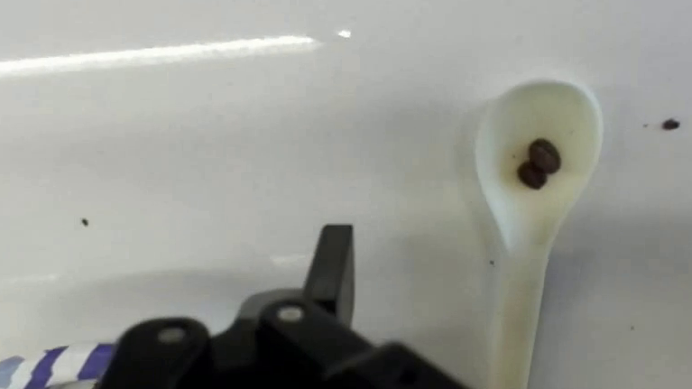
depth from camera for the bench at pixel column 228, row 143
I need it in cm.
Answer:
Approximately 20.2 cm
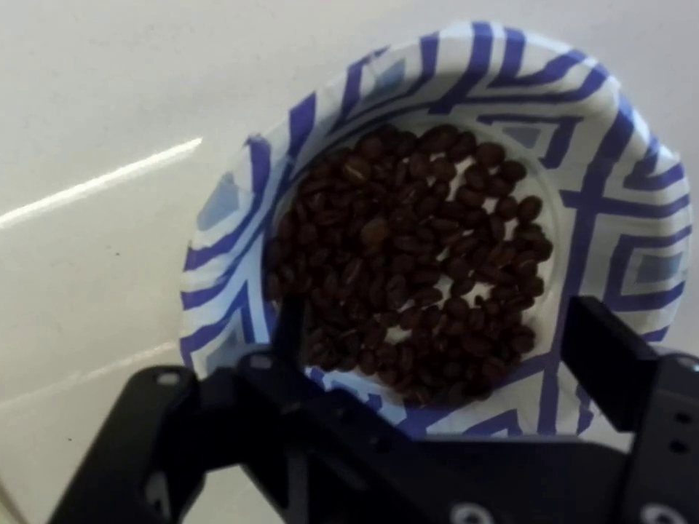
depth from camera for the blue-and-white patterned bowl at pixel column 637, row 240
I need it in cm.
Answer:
Approximately 16.4 cm
